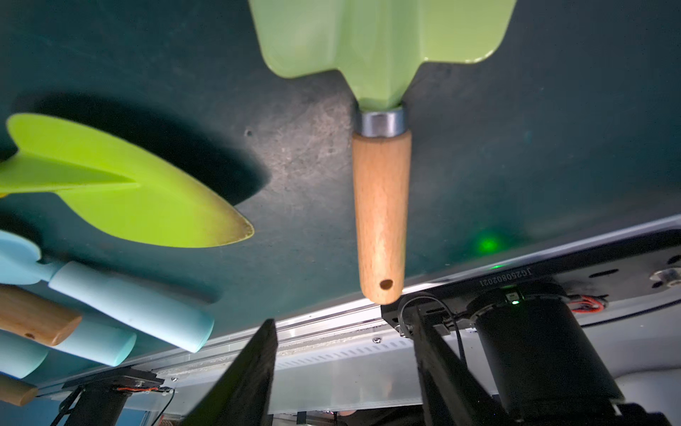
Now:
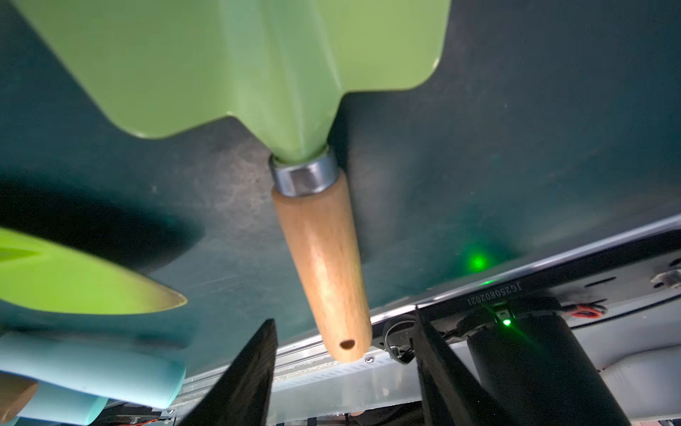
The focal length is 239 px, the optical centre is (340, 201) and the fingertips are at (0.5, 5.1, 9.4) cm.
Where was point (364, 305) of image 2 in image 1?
[404, 251]
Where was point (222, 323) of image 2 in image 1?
[255, 279]
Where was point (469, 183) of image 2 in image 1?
[499, 157]
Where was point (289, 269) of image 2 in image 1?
[331, 225]
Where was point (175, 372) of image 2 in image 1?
[205, 324]
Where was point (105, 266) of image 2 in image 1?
[195, 194]
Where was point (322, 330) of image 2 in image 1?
[367, 269]
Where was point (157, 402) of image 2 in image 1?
[189, 345]
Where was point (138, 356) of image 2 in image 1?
[175, 303]
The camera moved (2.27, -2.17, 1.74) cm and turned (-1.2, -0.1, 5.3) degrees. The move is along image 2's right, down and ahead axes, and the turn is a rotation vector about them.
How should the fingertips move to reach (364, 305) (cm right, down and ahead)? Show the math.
Same point in image 1: (404, 251)
Lens distortion: small
Without the rotation = (404, 251) rotated by (1.2, 0.1, -5.3) degrees = (408, 240)
Disparity in y = 240 - 305 = -65 px
Pixels from centre = 240 - 201 = 39 px
Depth = (focal length * move down - pixels from centre * move ahead) / disparity = (239 * (-2.17) - 39 * 1.74) / (-65) = (-518.63 - 67.86) / (-65) = -586.49 / (-65) = 9.0 cm
Right of the camera ~ 0.9 cm
Down from the camera ~ 3.7 cm
From the fingertips = (right, down, depth) - fingertips = (0.9, 3.7, 9.0) - (0.5, 5.1, 9.4) = (0.4, -1.4, -0.4) cm
Between the fingers? maybe
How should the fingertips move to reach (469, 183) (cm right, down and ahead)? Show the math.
Same point in image 1: (499, 157)
Lens distortion: small
Without the rotation = (499, 157) rotated by (1.2, 0.1, -5.3) degrees = (495, 137)
Disparity in y = 137 - 183 = -46 px
Pixels from centre = 137 - 201 = -64 px
Depth = (focal length * move down - pixels from centre * move ahead) / disparity = (239 * (-2.17) - (-64) * 1.74) / (-46) = (-518.63 - (-111.36)) / (-46) = -407.27 / (-46) = 8.9 cm
Right of the camera = (x - centre x) * depth / focal length = (469 - 340) * 8.9 / 239 = 4.8 cm
Down from the camera = (y - centre y) * depth / focal length = (183 - 201) * 8.9 / 239 = -0.7 cm
From the fingertips = (right, down, depth) - fingertips = (4.8, -0.7, 8.9) - (0.5, 5.1, 9.4) = (4.3, -5.8, -0.5) cm
Between the fingers? no
